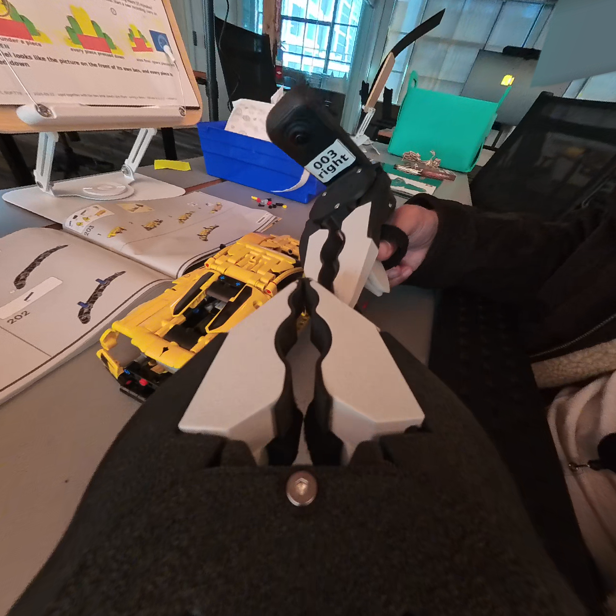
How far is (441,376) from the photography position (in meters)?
0.240

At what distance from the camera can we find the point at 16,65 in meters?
0.269

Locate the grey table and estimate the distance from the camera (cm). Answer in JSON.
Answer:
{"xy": [66, 450], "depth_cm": 16.7}

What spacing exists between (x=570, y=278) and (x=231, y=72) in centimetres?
147.5

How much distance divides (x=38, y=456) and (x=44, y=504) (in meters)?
0.031

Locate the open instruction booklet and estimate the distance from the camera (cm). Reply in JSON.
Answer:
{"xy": [66, 290], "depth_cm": 25.3}

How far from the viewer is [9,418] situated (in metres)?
0.175

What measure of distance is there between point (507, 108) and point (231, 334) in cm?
650.5

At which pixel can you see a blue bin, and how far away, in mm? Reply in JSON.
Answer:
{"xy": [246, 160], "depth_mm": 559}

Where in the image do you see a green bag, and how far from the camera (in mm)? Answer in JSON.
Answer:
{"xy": [440, 130], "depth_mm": 1162}

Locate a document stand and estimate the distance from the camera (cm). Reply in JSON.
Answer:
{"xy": [96, 110], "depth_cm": 31.5}

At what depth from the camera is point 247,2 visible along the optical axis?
4.396 metres

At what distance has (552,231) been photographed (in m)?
0.281

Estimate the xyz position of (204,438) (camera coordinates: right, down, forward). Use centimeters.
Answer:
(-2.5, 3.1, 6.2)

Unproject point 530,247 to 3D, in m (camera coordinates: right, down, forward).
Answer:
(0.241, -0.065, 0.279)

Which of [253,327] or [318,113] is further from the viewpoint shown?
[318,113]

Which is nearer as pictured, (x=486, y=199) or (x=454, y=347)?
(x=454, y=347)

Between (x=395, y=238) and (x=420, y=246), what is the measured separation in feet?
0.297

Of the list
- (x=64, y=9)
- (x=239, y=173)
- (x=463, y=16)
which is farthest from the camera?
(x=463, y=16)

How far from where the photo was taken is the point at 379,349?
8.8 cm

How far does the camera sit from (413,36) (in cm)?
123.2

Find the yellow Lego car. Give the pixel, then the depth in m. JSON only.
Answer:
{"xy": [206, 306], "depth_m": 0.225}

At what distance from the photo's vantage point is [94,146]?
8.079ft
